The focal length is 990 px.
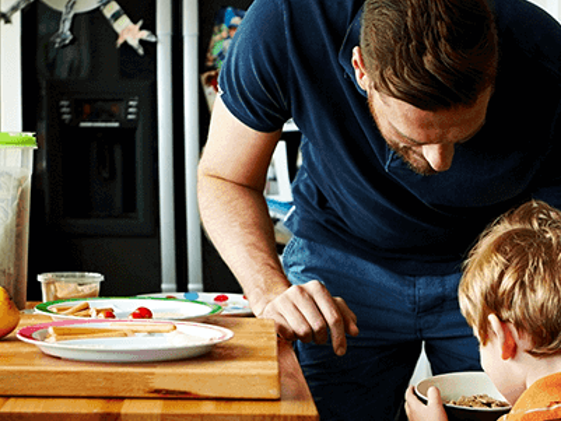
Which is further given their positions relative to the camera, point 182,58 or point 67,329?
point 182,58

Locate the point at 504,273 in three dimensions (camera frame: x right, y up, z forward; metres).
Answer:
(0.29, -0.08, 1.26)

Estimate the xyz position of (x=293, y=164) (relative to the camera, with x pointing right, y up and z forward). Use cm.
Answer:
(3, 11, 236)

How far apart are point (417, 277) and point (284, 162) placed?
701 mm

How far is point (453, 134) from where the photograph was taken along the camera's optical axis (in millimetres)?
1235

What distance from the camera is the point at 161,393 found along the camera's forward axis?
0.96m

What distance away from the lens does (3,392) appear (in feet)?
3.17

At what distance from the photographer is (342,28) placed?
150 cm

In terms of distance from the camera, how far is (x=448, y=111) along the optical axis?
1169 millimetres

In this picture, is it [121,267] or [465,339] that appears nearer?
[465,339]

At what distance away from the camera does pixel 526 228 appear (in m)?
1.29

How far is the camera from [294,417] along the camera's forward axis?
89 centimetres

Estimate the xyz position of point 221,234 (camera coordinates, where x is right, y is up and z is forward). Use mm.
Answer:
(-98, -40, 1681)

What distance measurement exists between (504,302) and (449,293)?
1.48ft

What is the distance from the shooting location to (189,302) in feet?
4.82

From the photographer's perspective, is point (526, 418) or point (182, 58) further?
point (182, 58)

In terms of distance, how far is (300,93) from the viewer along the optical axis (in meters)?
1.54

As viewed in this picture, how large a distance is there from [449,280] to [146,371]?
85 centimetres

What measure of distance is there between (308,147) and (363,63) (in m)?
0.48

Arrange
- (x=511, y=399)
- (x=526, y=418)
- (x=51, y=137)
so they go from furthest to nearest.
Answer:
(x=51, y=137) > (x=511, y=399) > (x=526, y=418)

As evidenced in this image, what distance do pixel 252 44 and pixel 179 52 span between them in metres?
0.83

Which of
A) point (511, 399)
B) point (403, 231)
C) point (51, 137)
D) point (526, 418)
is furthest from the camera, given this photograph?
point (51, 137)

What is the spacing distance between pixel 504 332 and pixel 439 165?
232mm
